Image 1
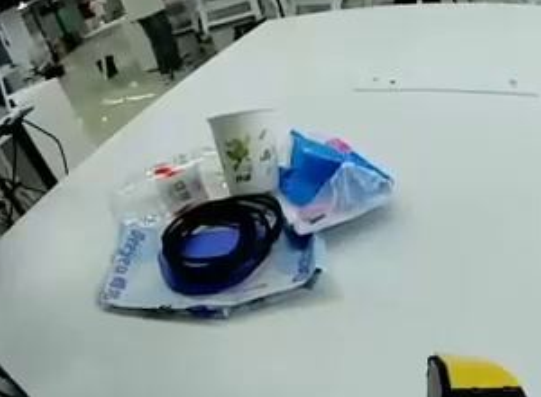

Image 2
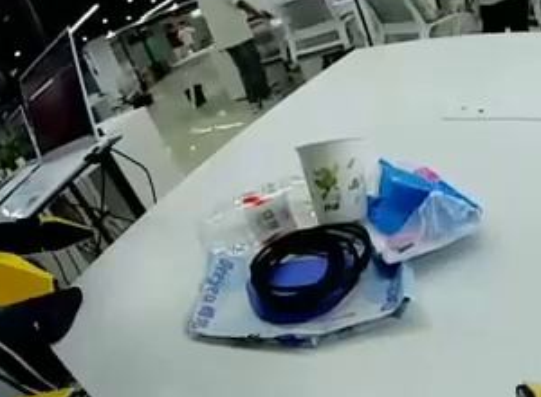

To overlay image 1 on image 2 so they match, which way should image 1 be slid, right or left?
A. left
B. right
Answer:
B. right
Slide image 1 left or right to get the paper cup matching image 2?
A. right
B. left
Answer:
A. right
